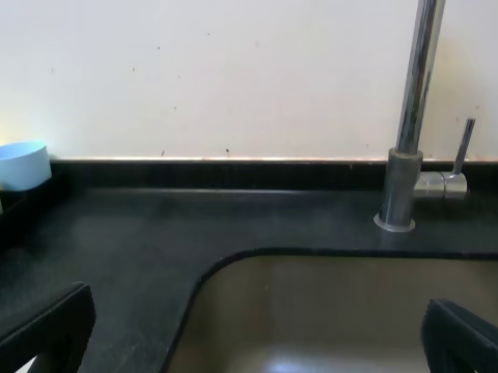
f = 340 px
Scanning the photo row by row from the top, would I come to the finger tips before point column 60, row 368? Yes.
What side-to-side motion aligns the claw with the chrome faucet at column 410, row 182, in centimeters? It comes to 17 cm right.
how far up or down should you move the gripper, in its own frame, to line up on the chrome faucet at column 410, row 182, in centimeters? It's 10 cm down.
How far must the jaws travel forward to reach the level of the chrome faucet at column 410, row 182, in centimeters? About 27 cm along the axis.
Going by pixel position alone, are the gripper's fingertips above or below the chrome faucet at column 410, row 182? The gripper's fingertips appear below the chrome faucet at column 410, row 182 in the image.
